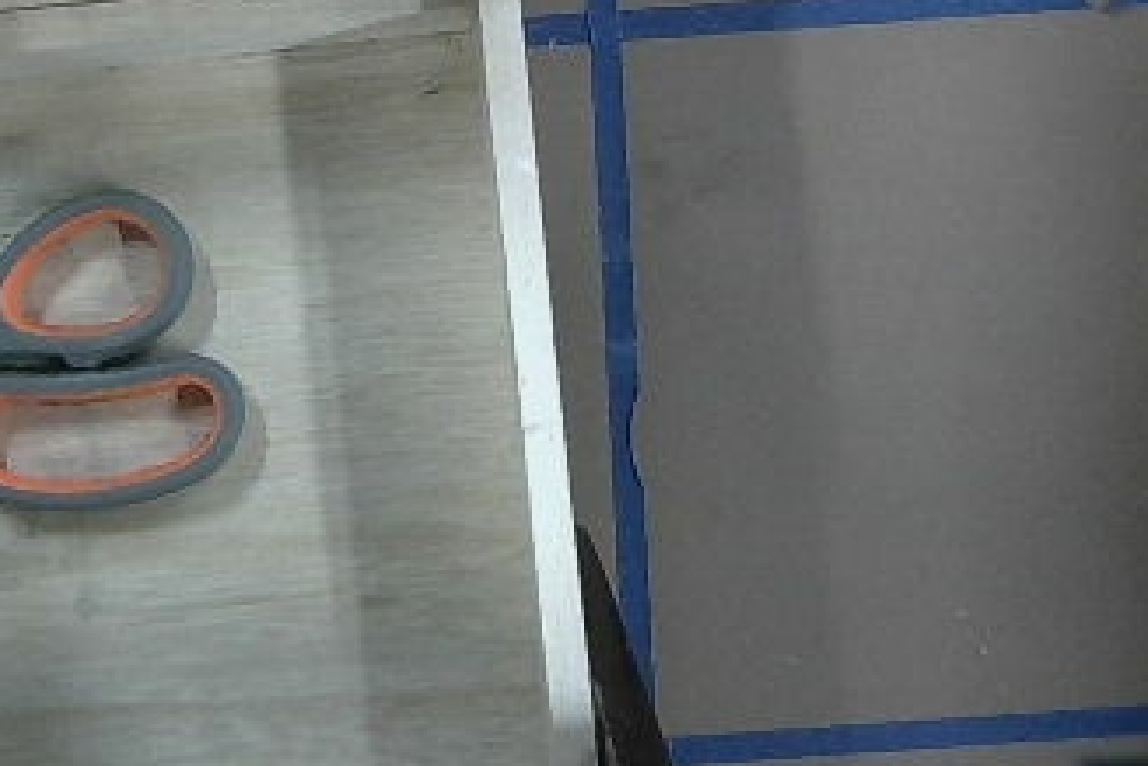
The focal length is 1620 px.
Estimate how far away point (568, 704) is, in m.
0.365
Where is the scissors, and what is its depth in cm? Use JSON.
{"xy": [22, 372], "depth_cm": 40.8}
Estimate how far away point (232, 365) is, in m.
0.413
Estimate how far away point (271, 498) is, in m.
0.412
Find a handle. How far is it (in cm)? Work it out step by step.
Location: (82, 435)
Edges: (29, 377), (33, 507)
Span in the image = √((33 − 29)² + (507 − 377)²) = 130 px
Real span ≈ 3.3 cm
Distance from the camera = focal length × real span / span in the image = 1620 × 3.3 / 130 = 41.1 cm
